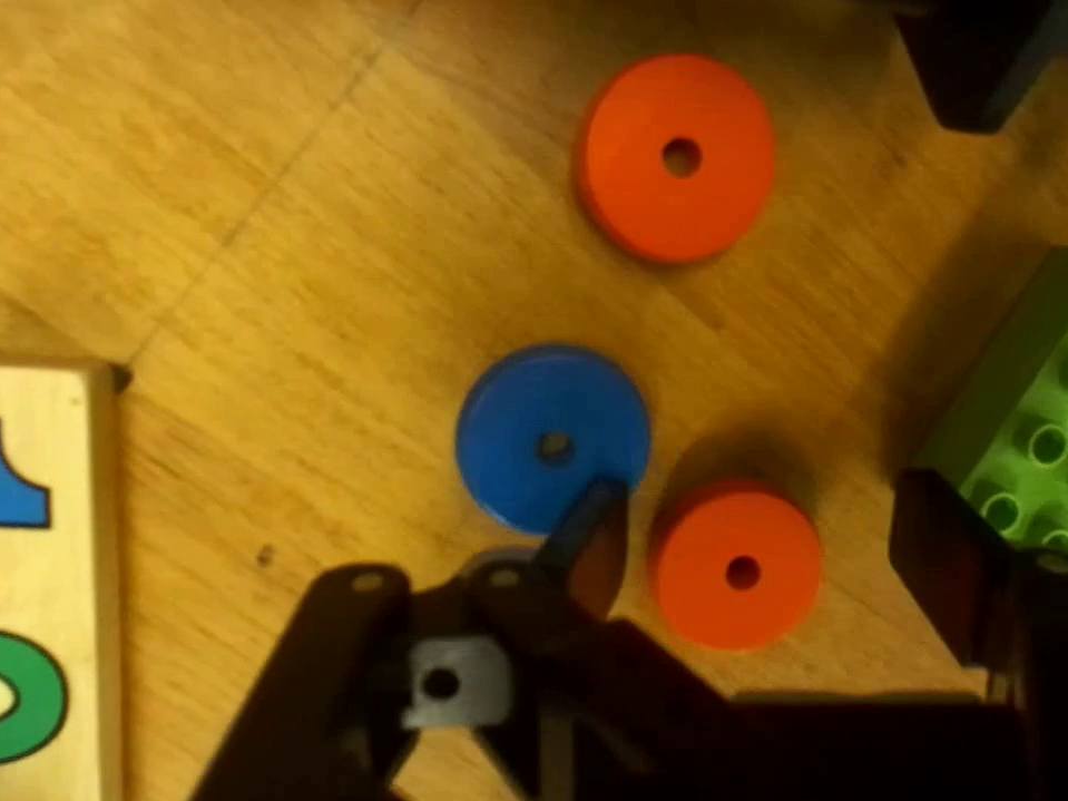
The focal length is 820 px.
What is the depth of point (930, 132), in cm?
16.1
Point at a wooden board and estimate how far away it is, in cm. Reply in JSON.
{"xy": [15, 578], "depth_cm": 13.9}
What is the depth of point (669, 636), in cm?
17.6
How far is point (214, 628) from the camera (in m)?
0.158
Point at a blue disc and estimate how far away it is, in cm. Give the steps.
Pixel: (517, 440)
Edge pixels: (463, 481), (635, 385)
Apparent size = sqrt((635 - 463)**2 + (481 - 385)**2) = 197 px
True size ~ 3.7 cm
Depth = focal length * true size / apparent size = 820 * 3.7 / 197 = 15.4 cm
